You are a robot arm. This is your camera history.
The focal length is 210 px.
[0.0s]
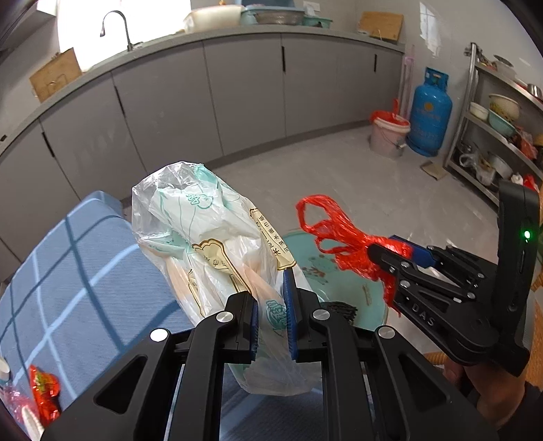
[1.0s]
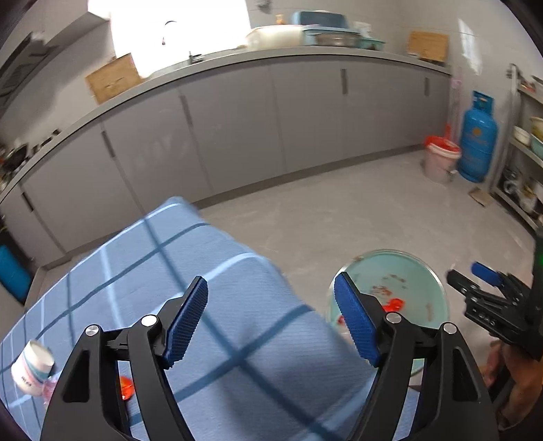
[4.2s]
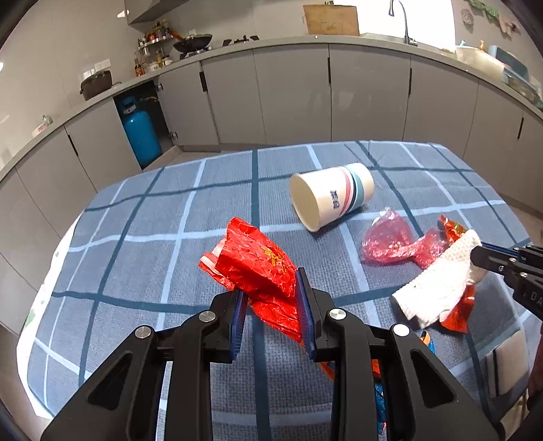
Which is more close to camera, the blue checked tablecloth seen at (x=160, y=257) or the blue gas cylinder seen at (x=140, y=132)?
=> the blue checked tablecloth
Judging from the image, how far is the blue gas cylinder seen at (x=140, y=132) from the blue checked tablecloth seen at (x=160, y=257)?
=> 158.8 centimetres
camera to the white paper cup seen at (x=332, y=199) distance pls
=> 21.5 centimetres
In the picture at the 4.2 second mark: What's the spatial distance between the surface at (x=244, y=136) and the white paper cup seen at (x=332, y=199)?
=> 133.4 centimetres
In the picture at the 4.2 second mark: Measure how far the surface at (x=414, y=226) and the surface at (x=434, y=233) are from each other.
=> 3.9 centimetres
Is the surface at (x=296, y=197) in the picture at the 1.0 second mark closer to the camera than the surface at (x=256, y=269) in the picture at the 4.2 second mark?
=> no
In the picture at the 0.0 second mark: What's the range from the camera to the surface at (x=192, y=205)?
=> 11.3 centimetres
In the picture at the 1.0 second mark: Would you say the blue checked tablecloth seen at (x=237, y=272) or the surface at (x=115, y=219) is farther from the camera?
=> the surface at (x=115, y=219)
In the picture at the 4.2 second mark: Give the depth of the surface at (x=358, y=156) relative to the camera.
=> 35.6 centimetres
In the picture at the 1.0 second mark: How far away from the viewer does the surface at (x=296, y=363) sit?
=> 15.9 centimetres
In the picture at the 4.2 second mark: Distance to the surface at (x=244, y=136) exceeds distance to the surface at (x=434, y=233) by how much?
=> 120.0 centimetres
